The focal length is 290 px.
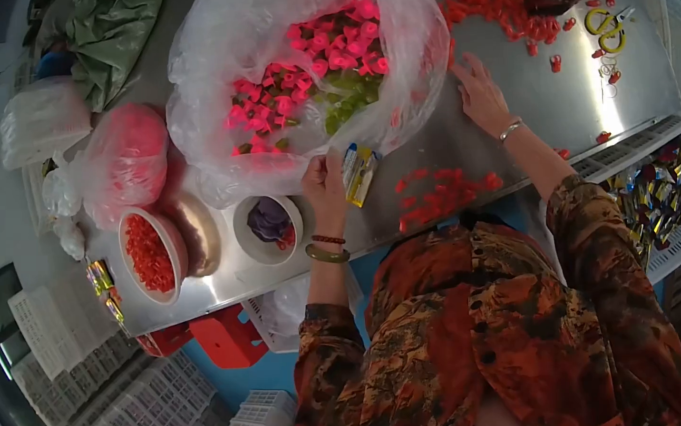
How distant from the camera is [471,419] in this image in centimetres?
15.6

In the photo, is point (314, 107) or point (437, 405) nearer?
point (437, 405)

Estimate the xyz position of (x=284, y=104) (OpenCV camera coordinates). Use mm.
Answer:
(-117, -217, 559)

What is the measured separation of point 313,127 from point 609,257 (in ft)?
1.807

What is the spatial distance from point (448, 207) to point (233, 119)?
0.505 metres

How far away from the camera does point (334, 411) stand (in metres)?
0.248

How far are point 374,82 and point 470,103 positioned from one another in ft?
0.634

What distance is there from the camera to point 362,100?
1.751 feet

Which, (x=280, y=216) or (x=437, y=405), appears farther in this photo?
(x=280, y=216)

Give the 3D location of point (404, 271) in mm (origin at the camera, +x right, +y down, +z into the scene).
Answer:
(100, 94, 456)

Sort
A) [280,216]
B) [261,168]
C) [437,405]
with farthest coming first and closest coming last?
1. [280,216]
2. [261,168]
3. [437,405]

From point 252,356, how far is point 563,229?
1262 millimetres

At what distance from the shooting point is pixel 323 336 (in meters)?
0.400

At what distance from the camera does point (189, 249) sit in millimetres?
800

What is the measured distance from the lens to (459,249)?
0.394 metres

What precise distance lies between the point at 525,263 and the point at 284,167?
1.503 ft

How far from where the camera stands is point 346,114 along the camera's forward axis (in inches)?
21.61

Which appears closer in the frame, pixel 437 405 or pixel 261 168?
pixel 437 405

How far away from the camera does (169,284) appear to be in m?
0.769

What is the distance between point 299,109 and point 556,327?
1.899ft

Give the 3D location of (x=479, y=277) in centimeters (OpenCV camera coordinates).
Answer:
(18.2, 8.6, 35.1)

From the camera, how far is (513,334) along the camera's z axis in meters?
0.206

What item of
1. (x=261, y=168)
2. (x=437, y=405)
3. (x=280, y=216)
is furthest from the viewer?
(x=280, y=216)
